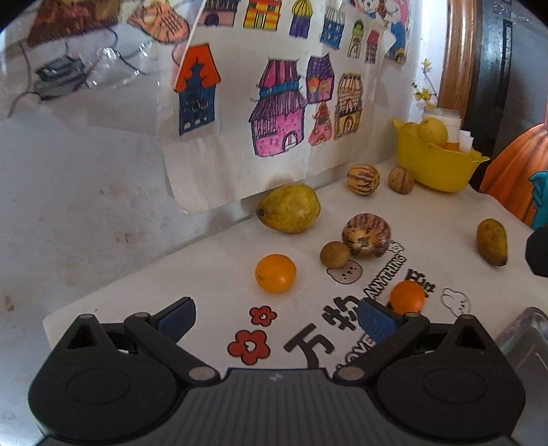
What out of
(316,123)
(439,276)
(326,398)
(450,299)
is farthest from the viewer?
(316,123)

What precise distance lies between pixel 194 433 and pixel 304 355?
151mm

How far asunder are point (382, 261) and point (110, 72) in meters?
0.314

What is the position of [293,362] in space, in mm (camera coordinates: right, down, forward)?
(13, 91, 172)

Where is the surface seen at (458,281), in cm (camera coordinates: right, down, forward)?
(21.7, 5.1, 24.3)

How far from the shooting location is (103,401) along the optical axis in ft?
0.134

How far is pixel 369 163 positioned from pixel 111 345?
506 millimetres

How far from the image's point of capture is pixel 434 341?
0.078 meters

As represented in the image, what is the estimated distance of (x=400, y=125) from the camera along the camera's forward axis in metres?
0.448

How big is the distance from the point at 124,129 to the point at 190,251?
140 millimetres

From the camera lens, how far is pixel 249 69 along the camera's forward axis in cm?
20.2

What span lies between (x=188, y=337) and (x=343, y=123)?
335 mm

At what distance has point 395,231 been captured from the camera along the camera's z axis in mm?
315

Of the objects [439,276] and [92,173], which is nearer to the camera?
[92,173]

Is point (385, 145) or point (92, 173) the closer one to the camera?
point (92, 173)

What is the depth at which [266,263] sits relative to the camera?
0.698ft

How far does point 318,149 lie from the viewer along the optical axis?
1.053 ft

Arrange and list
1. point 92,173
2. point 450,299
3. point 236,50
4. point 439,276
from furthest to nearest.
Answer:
point 439,276, point 450,299, point 236,50, point 92,173

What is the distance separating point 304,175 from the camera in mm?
327

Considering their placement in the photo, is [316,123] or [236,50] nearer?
[236,50]

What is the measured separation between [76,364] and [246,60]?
0.249 metres

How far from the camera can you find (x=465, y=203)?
0.402 meters

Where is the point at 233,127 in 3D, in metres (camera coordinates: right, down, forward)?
(-0.042, -0.108, 0.229)
